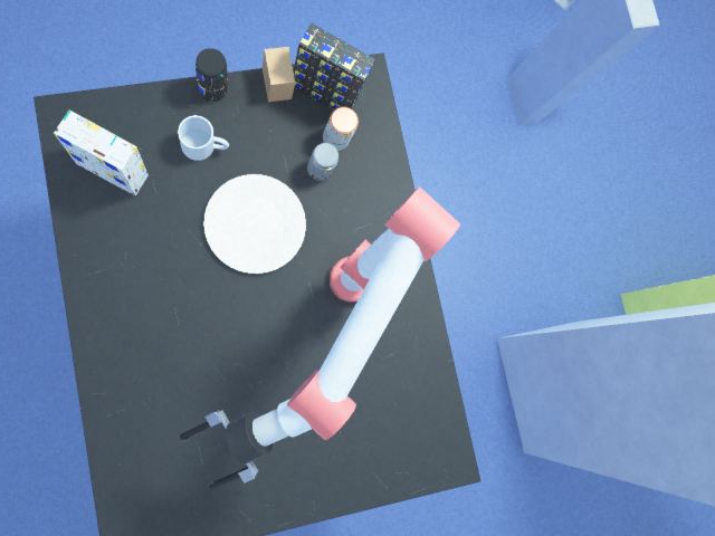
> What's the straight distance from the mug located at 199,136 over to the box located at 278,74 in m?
About 0.24 m, straight-line.
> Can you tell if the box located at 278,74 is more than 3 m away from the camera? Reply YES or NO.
NO.
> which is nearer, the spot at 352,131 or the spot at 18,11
The spot at 352,131, it seems.
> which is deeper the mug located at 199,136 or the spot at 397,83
The spot at 397,83 is the farther one.
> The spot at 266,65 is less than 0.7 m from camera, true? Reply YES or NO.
NO.
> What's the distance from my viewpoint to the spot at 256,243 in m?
1.49 m, roughly.
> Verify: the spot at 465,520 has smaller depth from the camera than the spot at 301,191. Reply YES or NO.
NO.
